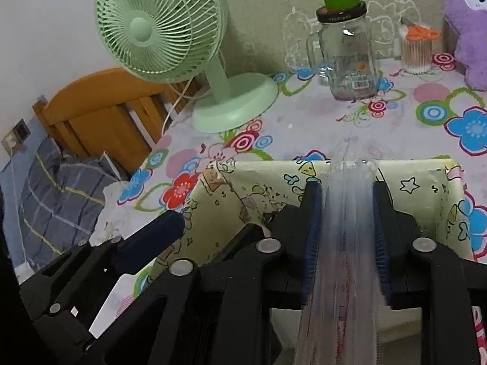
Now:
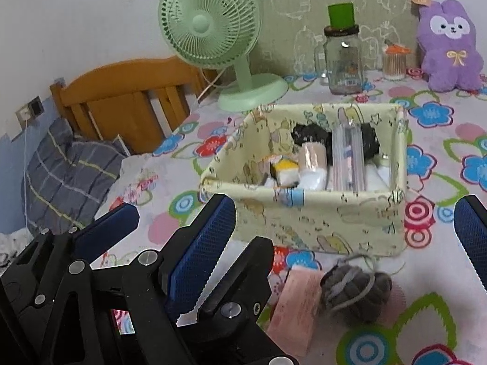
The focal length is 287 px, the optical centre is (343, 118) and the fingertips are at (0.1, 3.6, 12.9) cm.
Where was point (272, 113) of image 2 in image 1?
[235, 175]
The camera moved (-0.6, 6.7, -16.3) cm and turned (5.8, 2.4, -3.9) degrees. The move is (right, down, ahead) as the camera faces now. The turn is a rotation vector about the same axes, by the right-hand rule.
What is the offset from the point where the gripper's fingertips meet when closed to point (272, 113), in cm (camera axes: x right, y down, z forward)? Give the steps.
Same point in image 1: (235, 175)
Lens distortion: small
With the camera's turn undone = (235, 175) rotated by (-5.8, -2.4, 3.9) degrees = (213, 199)
Disparity in y = 199 - 113 = 86 px
Pixels from centre = 199 - 118 = 81 px
Depth = (focal length * move down - pixels from centre * move ahead) / disparity = (287 * 6.7 - 81 * (-16.3)) / 86 = (1922.9 - (-1320.3)) / 86 = 3243.2 / 86 = 37.7 cm
Right of the camera ≈ -9.6 cm
Down from the camera ≈ -0.7 cm
Offset = (right, down, depth) - fingertips = (-9.6, -0.7, 37.7) - (0.1, 3.6, 12.9) = (-9.7, -4.3, 24.8) cm
Between the fingers? no
